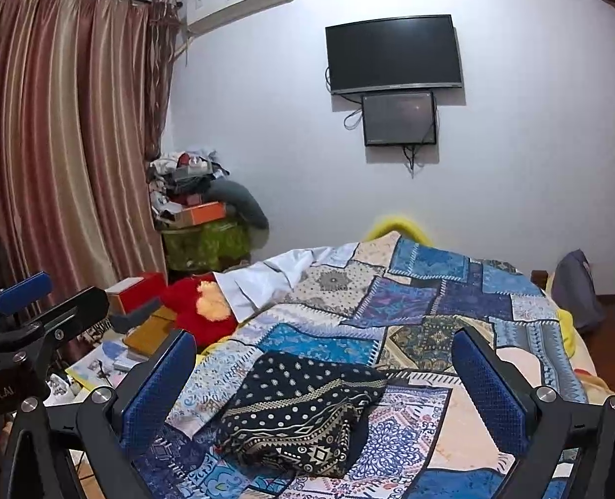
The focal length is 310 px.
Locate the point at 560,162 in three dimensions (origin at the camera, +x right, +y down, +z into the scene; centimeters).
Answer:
(140.2, -47.7, 119.8)

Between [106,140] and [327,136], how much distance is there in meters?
1.43

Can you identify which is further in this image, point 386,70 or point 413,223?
point 413,223

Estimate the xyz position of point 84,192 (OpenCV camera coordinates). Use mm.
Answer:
(-1351, -329, 1442)

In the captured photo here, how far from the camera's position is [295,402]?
1.434 ft

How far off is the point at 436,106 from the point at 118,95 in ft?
6.58

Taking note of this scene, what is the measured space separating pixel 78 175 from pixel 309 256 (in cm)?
148.6

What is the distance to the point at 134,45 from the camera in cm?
160.6

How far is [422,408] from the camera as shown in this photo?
417 millimetres

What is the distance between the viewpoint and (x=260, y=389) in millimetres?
461

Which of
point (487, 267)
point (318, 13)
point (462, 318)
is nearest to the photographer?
point (462, 318)

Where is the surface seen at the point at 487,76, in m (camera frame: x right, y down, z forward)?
(0.966, -0.939, 1.233)

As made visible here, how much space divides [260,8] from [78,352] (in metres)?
2.35

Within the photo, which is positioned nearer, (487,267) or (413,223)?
(487,267)

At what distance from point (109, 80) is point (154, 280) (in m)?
1.42

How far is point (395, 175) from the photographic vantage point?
1.64 meters

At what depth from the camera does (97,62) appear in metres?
1.34

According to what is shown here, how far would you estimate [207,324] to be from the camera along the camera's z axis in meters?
0.77

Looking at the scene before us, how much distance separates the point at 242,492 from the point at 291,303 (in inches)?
22.03

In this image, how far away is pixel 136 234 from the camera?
1.75 meters

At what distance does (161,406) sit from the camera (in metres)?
0.09

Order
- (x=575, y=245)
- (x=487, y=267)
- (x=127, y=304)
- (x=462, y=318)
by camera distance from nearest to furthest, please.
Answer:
(x=462, y=318)
(x=487, y=267)
(x=127, y=304)
(x=575, y=245)
